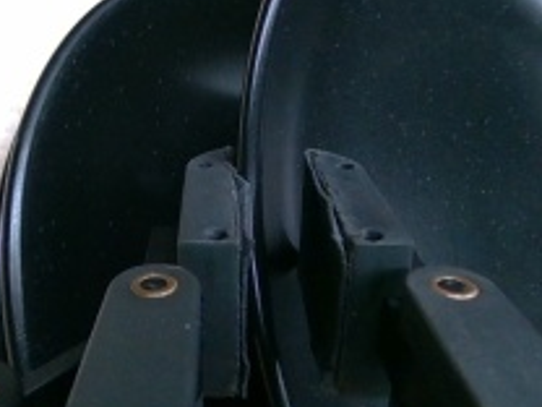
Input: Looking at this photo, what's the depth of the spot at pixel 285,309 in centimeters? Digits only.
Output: 10.1
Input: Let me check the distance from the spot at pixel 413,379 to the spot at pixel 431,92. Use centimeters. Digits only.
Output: 12.4
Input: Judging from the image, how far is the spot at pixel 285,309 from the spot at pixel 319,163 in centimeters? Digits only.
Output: 2.7
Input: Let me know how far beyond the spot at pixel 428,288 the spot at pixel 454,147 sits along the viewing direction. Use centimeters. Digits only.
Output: 10.8
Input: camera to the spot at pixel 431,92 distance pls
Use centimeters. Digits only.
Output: 17.9
